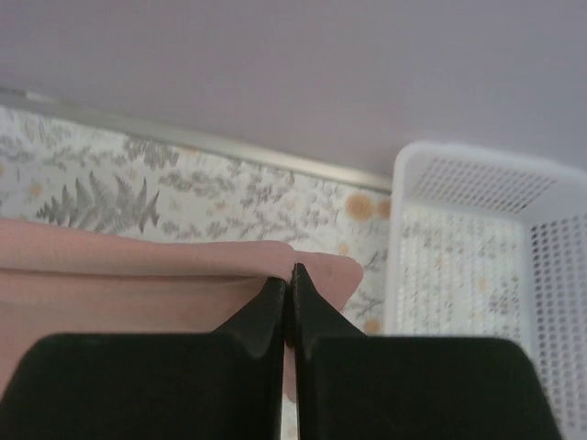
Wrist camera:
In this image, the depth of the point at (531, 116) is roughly 37.3 centimetres.
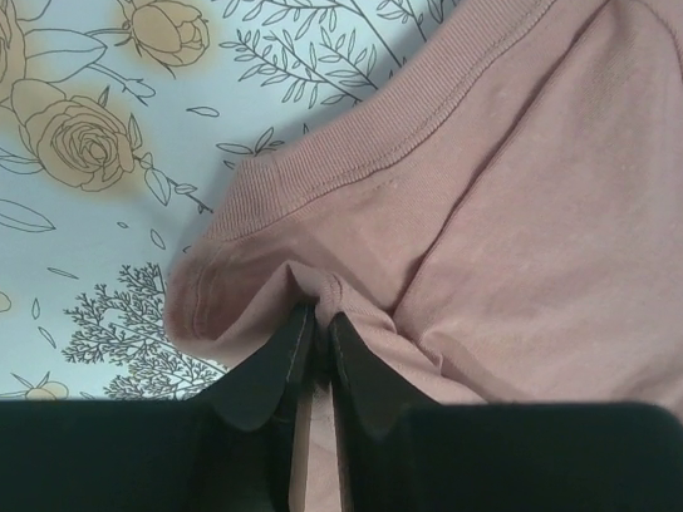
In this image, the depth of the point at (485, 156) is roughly 16.5 centimetres.
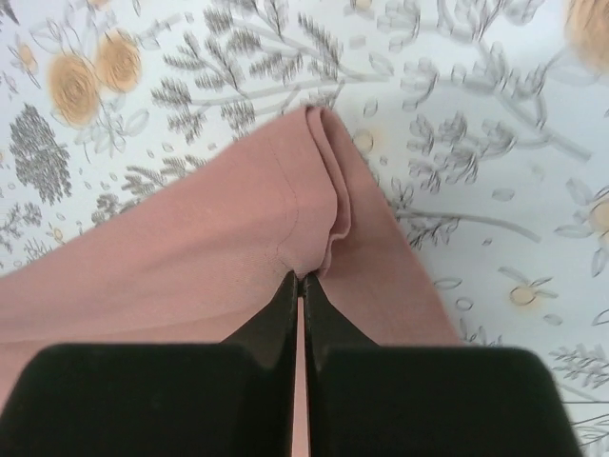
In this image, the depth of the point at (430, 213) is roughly 15.5 centimetres.
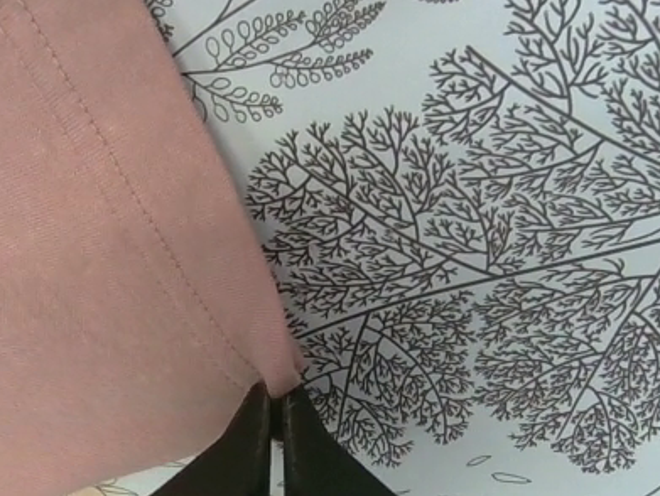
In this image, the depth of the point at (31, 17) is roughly 11.6 centimetres.
